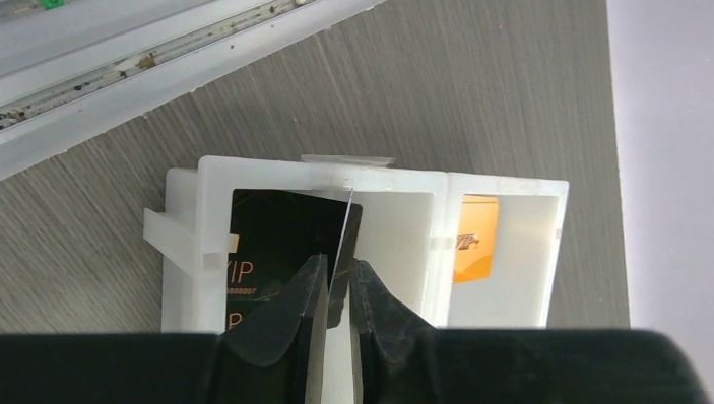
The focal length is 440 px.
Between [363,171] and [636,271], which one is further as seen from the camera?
[636,271]

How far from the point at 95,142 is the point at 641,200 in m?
0.592

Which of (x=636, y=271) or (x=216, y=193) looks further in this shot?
(x=636, y=271)

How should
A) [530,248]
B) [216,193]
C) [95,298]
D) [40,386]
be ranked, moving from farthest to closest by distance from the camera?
[530,248] > [95,298] > [216,193] > [40,386]

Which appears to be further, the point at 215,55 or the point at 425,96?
the point at 425,96

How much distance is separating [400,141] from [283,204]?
115mm

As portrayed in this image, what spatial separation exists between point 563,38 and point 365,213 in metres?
0.292

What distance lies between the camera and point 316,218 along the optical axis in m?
0.223

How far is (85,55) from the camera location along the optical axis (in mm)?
194

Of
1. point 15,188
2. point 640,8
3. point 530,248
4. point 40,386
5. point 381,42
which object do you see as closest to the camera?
point 40,386

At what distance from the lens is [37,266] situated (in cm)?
17.7

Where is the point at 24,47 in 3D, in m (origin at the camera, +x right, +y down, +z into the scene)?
(-0.144, -0.067, 0.186)

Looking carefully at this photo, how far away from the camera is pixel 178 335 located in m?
0.034

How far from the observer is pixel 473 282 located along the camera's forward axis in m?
0.332

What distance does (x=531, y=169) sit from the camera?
405 mm

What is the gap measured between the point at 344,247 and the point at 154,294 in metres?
0.098

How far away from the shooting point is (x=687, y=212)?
20.42 inches

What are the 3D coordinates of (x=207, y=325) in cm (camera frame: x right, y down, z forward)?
(-5.1, 4.2, 14.6)

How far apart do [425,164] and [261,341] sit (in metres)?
0.251

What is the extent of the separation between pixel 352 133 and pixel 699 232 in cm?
48.0

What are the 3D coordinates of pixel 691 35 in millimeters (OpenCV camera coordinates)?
(324, -162, 435)

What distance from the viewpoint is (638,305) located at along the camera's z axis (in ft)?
2.067

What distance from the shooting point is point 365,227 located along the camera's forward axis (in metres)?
0.240
